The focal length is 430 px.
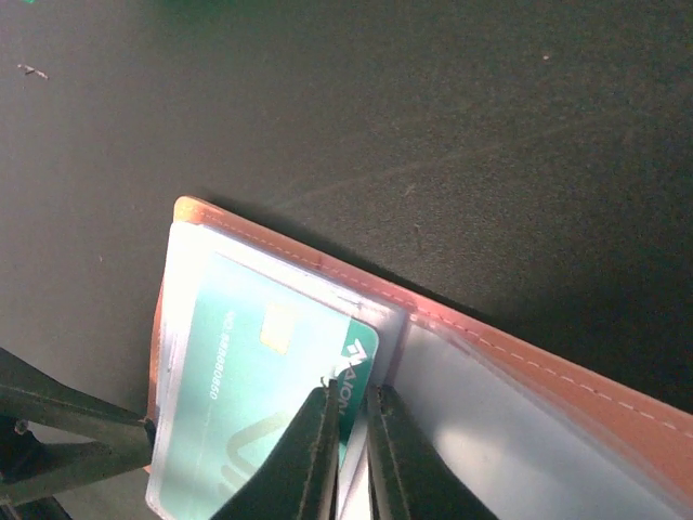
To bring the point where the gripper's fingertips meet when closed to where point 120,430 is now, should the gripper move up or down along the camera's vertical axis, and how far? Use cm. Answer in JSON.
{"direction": "down", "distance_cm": 2.2}

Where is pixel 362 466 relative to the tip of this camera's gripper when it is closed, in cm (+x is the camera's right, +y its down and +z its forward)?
(0.2, 1.3, -0.1)

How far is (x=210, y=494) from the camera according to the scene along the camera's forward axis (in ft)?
0.39

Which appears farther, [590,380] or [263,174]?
[263,174]

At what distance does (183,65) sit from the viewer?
0.14 metres

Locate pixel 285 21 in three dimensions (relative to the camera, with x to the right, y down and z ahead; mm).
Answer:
(-15, -65, 114)

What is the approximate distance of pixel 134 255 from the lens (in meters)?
0.16

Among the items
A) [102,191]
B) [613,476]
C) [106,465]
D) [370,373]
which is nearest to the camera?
[613,476]

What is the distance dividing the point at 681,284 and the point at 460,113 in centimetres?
5.0

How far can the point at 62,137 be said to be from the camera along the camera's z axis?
0.650ft

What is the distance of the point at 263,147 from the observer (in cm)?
12.0

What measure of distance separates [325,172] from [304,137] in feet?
0.04

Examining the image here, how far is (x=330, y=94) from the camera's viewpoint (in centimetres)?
10.6

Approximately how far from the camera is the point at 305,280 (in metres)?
0.10

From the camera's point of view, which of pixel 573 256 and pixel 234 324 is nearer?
pixel 573 256

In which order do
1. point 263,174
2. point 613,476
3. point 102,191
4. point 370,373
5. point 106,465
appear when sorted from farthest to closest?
point 102,191 > point 106,465 > point 263,174 > point 370,373 > point 613,476

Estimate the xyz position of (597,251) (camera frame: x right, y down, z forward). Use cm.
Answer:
(4.5, -0.2, 7.4)

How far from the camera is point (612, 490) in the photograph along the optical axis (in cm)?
7.0

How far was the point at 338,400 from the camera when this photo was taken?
90 mm

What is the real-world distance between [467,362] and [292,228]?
0.06 meters

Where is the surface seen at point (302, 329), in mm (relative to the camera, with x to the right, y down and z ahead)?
(-9, 16, 99)

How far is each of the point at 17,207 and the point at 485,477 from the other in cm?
27.1

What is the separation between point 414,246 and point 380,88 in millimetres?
37

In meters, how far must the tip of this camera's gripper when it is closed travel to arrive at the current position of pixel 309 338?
0.02

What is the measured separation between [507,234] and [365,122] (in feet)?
0.14

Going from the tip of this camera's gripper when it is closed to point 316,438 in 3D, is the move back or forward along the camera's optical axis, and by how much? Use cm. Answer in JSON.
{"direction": "back", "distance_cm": 2.6}

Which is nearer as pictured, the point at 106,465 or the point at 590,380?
the point at 590,380
